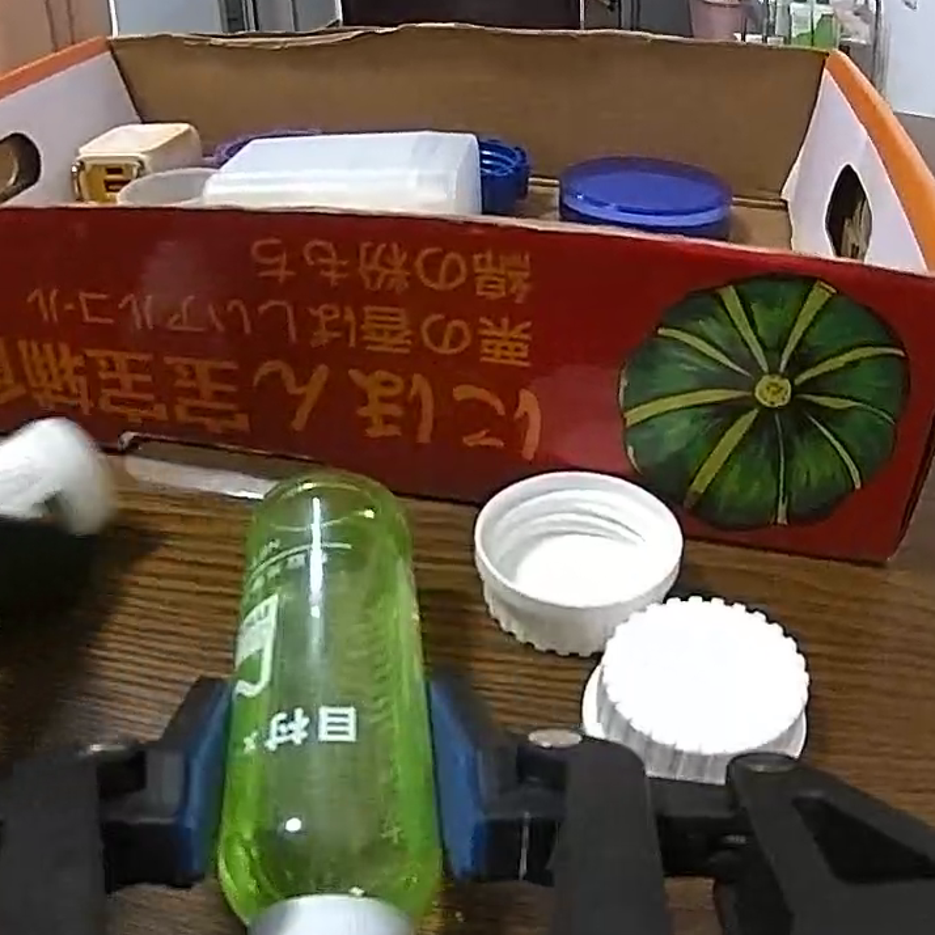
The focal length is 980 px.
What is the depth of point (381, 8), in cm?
437.2
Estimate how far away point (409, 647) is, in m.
0.139
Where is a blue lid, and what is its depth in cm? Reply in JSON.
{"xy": [637, 193], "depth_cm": 33.0}
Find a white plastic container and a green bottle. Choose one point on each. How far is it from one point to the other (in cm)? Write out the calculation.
White plastic container: pixel (360, 169), depth: about 29.6 cm
Green bottle: pixel (330, 855), depth: about 10.7 cm
Difference in the image plane: about 14.0 cm
Depth difference = 29.6 - 10.7 = 18.9 cm
Distance = sqrt(difference in the image plane^2 + depth difference^2) = sqrt(14.0^2 + 18.9^2) = 23.5 cm
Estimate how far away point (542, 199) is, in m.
0.367
